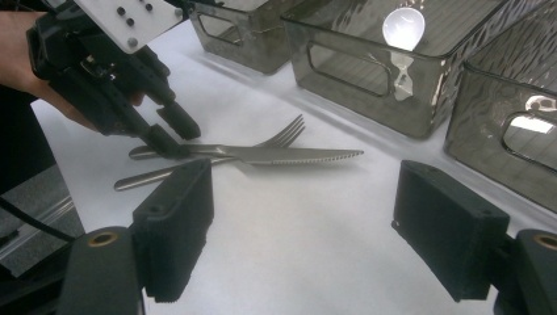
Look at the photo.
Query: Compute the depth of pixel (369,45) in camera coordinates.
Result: 201 mm
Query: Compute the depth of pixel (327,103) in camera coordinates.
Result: 285 mm
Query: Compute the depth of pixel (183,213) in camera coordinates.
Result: 72 mm
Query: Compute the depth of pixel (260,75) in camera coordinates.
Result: 345 mm
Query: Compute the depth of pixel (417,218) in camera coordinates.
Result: 88 mm
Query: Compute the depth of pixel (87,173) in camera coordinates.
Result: 295 mm
